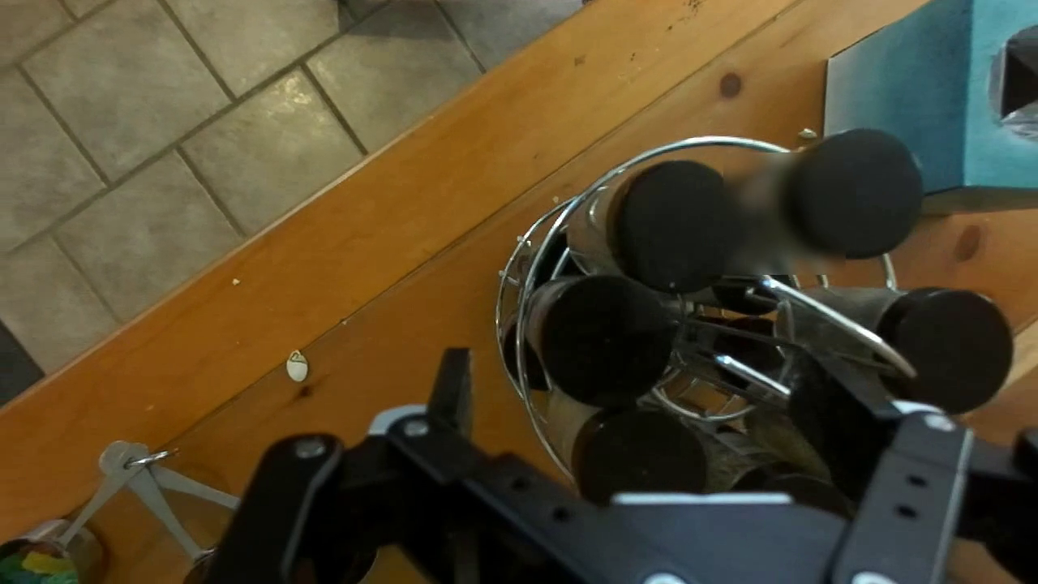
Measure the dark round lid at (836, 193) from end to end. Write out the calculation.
Real size: about 4.6 cm
Endpoints: (787, 193), (923, 193)
Size in pixels = 923 - 787 = 136 px
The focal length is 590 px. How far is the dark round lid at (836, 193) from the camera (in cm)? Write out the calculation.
Distance = focal length * real size / size in pixels = 590 * 4.6 / 136 = 20.0 cm
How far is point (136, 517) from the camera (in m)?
0.404
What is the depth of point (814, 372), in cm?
14.7
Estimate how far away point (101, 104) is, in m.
1.201
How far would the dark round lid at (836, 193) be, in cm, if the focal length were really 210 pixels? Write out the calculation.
Distance = focal length * real size / size in pixels = 210 * 4.6 / 136 = 7.1 cm
